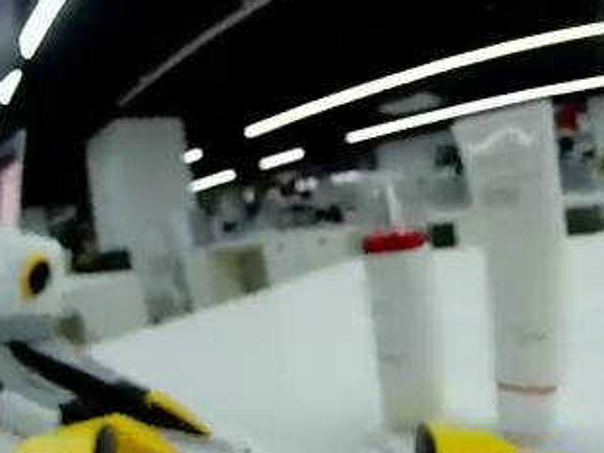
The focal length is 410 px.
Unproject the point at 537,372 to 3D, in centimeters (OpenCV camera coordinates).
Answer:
(13.0, 7.7, 18.8)

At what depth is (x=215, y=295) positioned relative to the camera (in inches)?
144.34

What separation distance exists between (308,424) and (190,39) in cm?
380.5

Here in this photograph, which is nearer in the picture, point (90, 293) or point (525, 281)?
point (525, 281)

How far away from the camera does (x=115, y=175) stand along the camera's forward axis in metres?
4.339

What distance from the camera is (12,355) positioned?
17.3 cm

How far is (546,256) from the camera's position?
18.5 centimetres

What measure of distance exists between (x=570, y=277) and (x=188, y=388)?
20.93 inches

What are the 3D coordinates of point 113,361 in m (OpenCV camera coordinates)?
(-0.259, 0.185, 0.505)

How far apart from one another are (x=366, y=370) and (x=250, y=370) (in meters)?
0.127

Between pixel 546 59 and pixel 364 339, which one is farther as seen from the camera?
pixel 546 59

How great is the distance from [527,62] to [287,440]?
5239 millimetres

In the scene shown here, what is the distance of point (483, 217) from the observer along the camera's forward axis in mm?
213

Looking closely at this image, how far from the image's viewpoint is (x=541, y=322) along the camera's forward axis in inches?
7.36

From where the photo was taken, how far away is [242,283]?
12.049 ft

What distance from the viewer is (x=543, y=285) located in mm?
186

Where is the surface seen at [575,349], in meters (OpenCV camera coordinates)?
(0.239, 0.101, 0.287)

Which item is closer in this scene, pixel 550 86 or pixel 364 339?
pixel 364 339

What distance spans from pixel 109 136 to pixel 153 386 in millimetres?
4694

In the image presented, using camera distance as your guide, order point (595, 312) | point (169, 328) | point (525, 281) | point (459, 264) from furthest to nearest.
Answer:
point (459, 264) > point (169, 328) > point (595, 312) > point (525, 281)

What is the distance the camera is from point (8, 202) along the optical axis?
2.245ft

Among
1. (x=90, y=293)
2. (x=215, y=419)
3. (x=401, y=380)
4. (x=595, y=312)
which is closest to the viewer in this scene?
(x=401, y=380)

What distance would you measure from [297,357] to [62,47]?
3.863 meters
